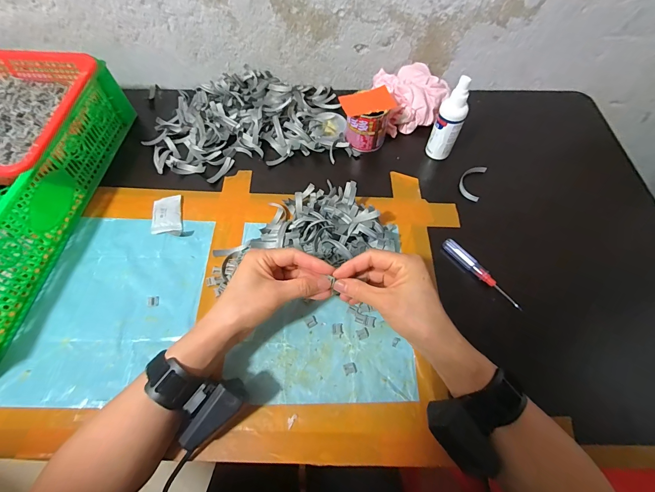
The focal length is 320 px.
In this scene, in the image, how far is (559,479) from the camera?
283mm

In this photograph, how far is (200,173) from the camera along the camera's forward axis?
50.3 cm

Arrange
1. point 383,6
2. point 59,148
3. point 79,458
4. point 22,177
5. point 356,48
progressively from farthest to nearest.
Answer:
point 356,48 > point 383,6 > point 59,148 > point 22,177 > point 79,458

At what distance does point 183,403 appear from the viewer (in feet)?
0.970

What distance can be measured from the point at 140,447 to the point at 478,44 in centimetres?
72.6

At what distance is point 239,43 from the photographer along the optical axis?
54.4 cm

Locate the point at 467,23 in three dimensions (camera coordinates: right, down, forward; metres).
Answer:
(0.227, -0.360, 0.514)

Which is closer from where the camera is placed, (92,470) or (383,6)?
(92,470)

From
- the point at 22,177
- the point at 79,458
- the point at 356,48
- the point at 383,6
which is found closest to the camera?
the point at 79,458

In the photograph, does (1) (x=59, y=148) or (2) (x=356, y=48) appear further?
(2) (x=356, y=48)

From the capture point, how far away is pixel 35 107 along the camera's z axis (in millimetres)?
486

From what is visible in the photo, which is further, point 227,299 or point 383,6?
point 383,6

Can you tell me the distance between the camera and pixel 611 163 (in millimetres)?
554

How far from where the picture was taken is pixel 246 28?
525 mm

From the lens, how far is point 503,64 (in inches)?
22.27

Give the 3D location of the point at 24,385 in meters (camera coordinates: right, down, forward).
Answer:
(-0.337, 0.155, 0.351)

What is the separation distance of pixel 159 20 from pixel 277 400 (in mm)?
607

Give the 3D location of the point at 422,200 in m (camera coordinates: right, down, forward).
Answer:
(0.144, -0.068, 0.478)

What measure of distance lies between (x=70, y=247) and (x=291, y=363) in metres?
0.348

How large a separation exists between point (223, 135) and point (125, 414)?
421mm

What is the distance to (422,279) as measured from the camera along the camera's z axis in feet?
1.003

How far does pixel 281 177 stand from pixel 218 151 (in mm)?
111

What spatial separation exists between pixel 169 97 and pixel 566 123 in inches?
29.86
